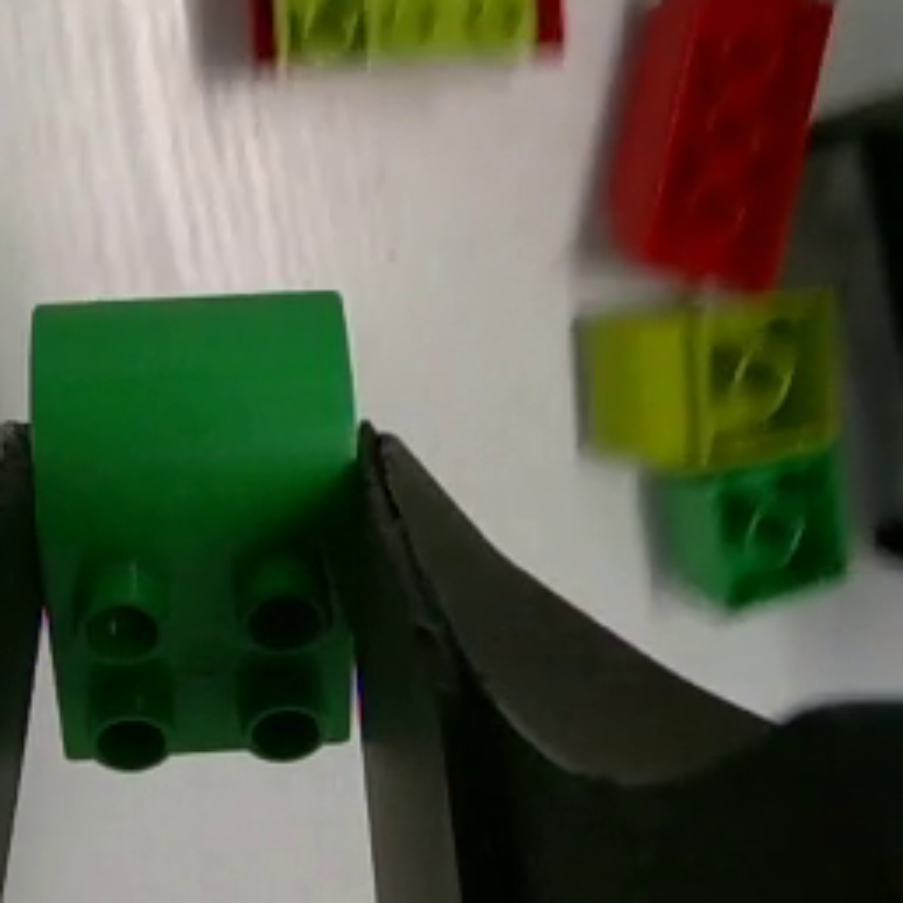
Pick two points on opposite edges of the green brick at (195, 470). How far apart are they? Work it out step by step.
Actual size ≈ 4.9 cm
Endpoints: (188, 299), (208, 750)
Apparent size = √((208 - 188)² + (750 - 299)²) = 451 px
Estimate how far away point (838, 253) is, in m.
0.311
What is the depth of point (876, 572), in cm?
32.5
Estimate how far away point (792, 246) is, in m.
0.308
